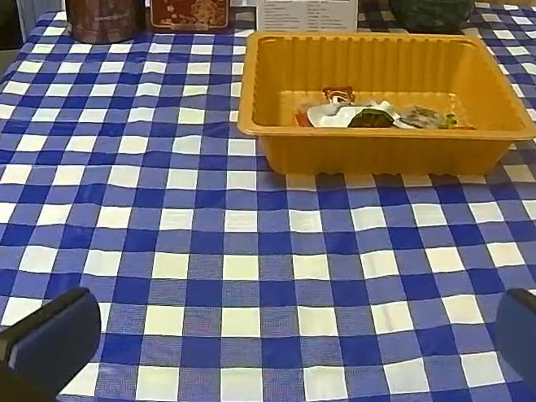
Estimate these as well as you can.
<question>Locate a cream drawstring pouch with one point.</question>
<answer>I don't see any cream drawstring pouch in this image.</answer>
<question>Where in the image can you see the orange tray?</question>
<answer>[384, 150]</answer>
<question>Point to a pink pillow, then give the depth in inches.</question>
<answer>I can't see the pink pillow here.</answer>
